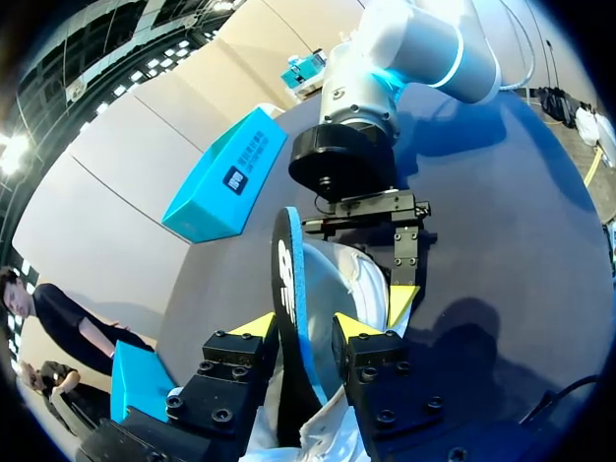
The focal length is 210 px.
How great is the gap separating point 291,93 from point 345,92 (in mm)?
1694

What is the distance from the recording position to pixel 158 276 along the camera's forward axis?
119.6 centimetres

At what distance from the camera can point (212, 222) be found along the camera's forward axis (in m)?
0.43

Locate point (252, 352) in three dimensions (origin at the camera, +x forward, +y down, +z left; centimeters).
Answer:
(7.1, 4.8, 2.2)

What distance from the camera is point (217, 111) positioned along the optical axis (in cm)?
187.3

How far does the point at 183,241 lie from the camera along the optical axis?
1423 millimetres

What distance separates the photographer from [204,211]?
1.277ft

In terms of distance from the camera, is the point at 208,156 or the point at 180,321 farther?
the point at 208,156

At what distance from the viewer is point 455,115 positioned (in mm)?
256

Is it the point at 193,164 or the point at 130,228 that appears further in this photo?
the point at 193,164

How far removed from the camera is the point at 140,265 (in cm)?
109.1

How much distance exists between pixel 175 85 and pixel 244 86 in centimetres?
95.4

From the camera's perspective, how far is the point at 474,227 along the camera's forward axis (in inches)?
6.71

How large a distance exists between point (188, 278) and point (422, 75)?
672 mm

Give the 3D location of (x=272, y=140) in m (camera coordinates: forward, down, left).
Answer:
(0.558, -0.263, 0.103)

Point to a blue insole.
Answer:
(286, 275)

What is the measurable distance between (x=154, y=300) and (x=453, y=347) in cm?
161.9

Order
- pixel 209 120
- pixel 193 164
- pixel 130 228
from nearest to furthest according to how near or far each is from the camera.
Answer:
pixel 130 228 → pixel 193 164 → pixel 209 120
